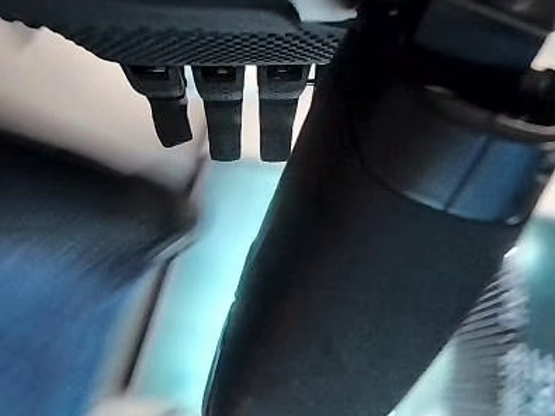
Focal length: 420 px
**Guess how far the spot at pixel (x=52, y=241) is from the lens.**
23.0 cm

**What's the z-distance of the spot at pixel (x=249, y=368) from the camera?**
6.3 cm

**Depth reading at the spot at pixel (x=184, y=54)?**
8.0 cm

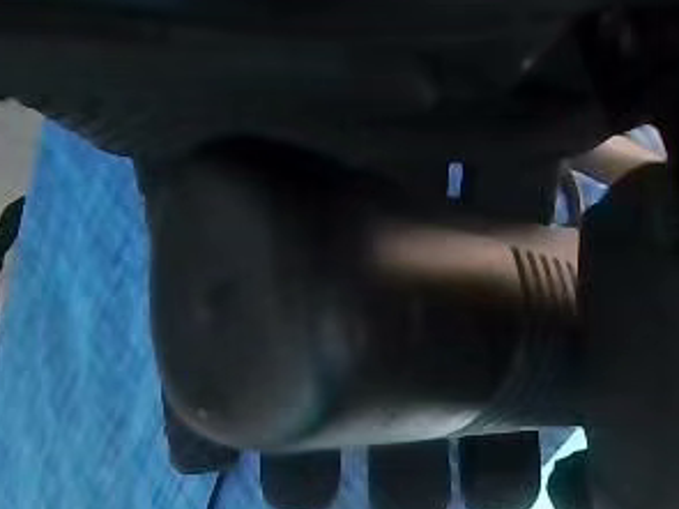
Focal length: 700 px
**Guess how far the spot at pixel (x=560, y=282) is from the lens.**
7.5 cm

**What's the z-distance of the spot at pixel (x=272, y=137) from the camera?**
7.2 cm

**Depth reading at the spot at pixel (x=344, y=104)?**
6.8 cm

